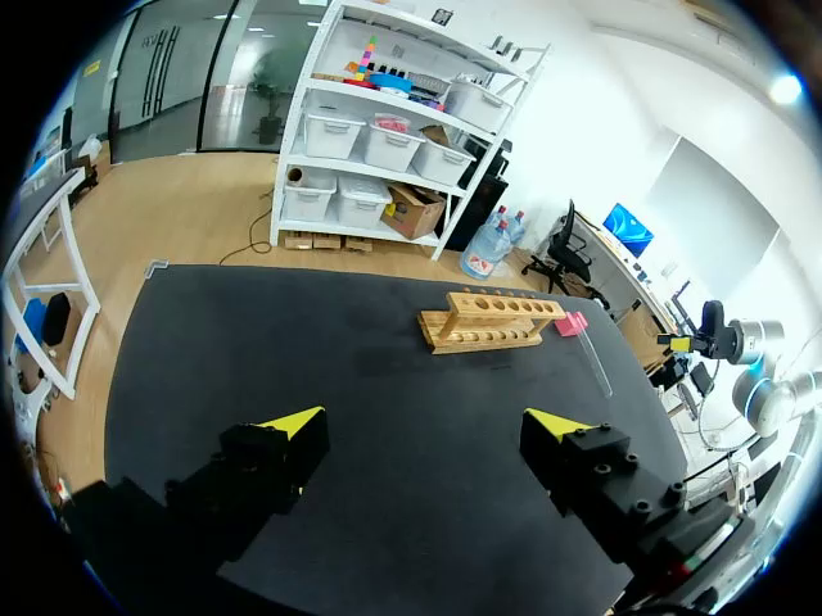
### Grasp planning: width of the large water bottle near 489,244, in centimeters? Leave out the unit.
25.3

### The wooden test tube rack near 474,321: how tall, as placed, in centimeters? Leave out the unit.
8.4

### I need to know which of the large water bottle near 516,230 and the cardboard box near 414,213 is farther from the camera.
large water bottle

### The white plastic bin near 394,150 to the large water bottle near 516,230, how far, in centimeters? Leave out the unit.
144.5

